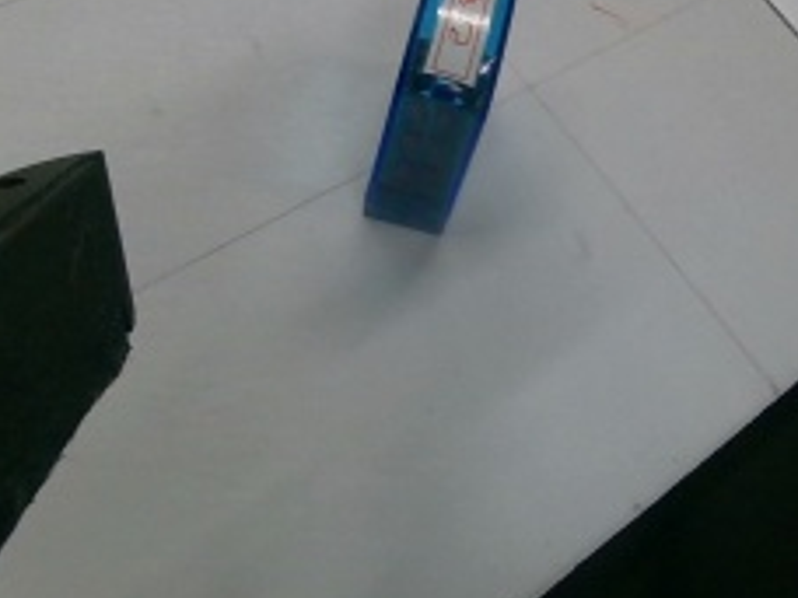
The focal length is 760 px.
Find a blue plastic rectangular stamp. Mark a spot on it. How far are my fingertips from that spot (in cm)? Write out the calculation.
Where the fingertips would meet: at (484, 219), depth ≈ 10.8 cm
Blue plastic rectangular stamp: at (460, 33), depth ≈ 15.1 cm
Forward = object depth - fingertip depth = 15.1 - 10.8 = 4.3 cm
Right of the fingertips ≈ -0.3 cm
Down from the fingertips ≈ -3.9 cm
Total distance = √(forward² + right² + down²) = √(4.3² + (-0.3)² + (-3.9)²) = 5.8 cm
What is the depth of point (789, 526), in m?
0.217
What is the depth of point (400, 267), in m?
0.189
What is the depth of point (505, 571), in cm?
16.3
